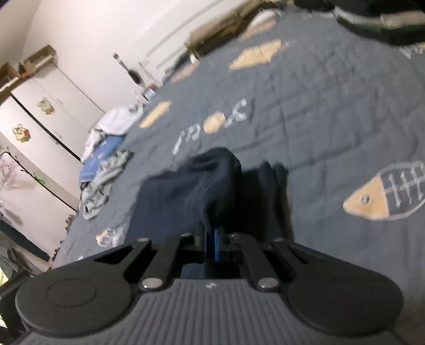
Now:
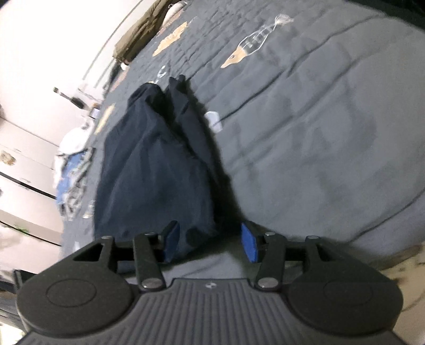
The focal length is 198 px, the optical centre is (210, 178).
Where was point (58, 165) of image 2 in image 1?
[92, 140]
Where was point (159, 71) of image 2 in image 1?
[237, 105]
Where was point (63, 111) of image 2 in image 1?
[117, 80]
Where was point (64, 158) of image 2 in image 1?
[100, 134]
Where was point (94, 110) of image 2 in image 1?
[149, 90]
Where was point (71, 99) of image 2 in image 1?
[129, 70]
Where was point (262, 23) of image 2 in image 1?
[415, 149]
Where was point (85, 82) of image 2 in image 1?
[148, 59]
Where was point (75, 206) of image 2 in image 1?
[91, 211]
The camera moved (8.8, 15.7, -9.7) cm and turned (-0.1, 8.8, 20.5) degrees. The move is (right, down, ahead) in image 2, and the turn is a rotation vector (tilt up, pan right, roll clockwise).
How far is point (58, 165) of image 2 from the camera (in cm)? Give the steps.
Match in image 1: (92, 140)
Lens distortion: too large to triangulate
Depth ≈ 113.3 cm
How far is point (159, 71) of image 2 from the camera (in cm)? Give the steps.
Match in image 1: (237, 105)
Lens distortion: too large to triangulate
Depth ≈ 51.5 cm
